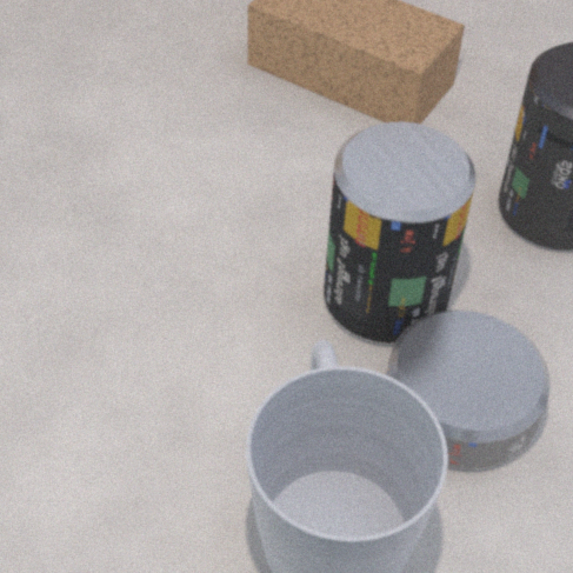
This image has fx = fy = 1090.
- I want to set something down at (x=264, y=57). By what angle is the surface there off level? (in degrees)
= 90
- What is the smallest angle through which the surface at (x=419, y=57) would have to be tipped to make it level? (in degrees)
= 0
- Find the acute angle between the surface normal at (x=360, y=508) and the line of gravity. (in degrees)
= 0
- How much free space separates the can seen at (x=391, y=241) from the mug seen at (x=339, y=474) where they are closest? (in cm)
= 5.0
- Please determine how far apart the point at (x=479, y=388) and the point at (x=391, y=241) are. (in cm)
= 8.9
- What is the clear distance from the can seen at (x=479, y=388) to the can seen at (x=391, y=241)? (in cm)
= 0.4
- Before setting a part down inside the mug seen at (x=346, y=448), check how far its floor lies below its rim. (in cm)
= 7.9
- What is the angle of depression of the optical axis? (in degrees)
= 50
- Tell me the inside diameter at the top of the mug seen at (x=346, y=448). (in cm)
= 8.5
